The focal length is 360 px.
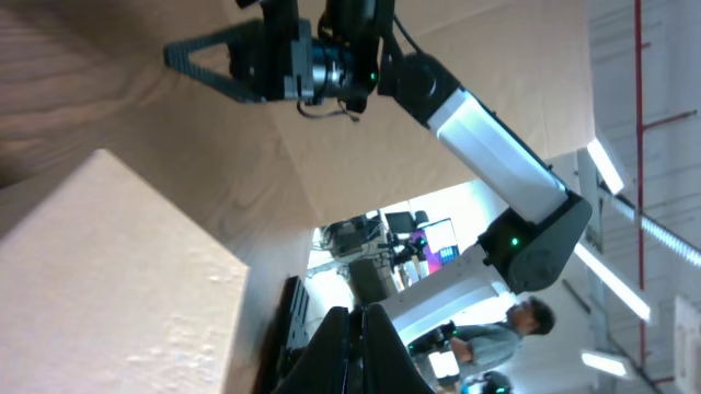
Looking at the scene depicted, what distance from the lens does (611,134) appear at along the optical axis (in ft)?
9.995

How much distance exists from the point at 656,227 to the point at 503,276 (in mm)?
3689

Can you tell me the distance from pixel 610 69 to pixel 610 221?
137.8 centimetres

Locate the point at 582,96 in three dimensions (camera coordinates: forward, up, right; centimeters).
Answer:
(89.0, 25.4, 57.8)

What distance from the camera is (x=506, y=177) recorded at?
39.7 cm

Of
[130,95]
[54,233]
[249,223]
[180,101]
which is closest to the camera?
[54,233]

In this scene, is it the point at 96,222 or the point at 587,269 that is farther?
the point at 587,269

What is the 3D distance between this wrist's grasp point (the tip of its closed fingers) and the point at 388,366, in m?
0.034

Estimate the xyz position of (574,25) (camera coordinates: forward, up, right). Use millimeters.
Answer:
(822, 401, 517)

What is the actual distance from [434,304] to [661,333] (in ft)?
14.916

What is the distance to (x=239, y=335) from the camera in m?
0.485

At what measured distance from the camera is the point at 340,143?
965mm

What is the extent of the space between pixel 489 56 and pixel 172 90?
70.9cm

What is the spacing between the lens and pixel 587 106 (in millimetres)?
900

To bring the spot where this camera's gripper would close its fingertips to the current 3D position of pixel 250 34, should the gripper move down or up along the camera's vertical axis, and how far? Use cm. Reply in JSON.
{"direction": "up", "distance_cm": 16.9}

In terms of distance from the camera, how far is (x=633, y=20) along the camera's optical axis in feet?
8.915

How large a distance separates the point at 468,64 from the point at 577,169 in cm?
288.1

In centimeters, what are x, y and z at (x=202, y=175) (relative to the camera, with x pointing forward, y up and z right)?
(52.0, 3.2, -22.1)

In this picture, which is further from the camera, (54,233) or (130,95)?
(130,95)

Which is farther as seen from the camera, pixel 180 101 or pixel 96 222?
pixel 180 101

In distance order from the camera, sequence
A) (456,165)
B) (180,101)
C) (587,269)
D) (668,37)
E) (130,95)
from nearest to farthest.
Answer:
(130,95) → (180,101) → (456,165) → (668,37) → (587,269)

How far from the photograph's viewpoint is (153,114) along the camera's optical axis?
45.2 centimetres

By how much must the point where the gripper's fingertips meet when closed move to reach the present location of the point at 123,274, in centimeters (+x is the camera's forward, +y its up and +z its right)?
(10.6, -1.0, -13.0)

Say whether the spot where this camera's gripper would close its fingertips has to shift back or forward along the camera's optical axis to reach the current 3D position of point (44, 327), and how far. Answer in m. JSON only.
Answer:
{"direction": "forward", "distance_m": 0.061}

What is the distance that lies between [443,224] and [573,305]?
1.903 meters

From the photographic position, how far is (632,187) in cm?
318.4

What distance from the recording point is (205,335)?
23.2cm
